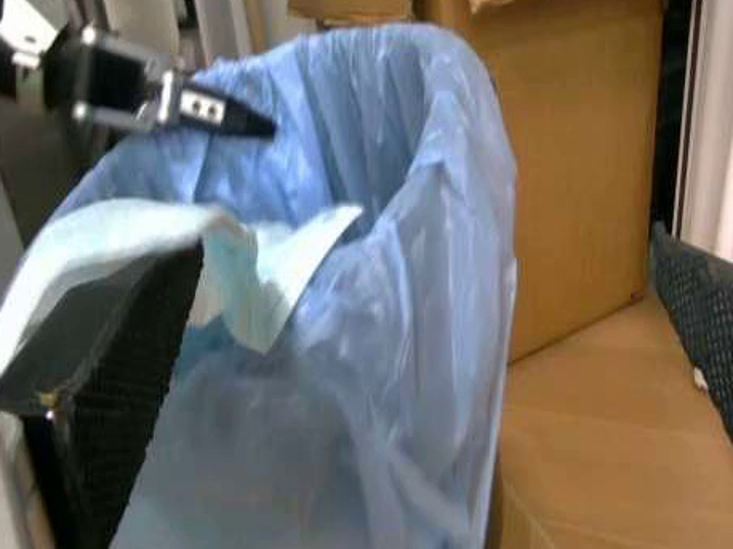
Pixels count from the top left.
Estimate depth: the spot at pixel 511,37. Roughly 62.3cm
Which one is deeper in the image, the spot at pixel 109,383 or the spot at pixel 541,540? The spot at pixel 541,540
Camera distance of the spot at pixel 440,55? Roughly 24.1cm
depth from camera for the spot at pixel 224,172 Roughly 35.6cm
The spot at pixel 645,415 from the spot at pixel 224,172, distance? Roughly 58.0cm
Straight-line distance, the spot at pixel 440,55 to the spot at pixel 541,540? Roughly 45.9cm
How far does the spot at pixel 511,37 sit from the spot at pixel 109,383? Roughly 62.8cm
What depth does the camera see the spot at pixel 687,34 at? Roughly 68.2cm
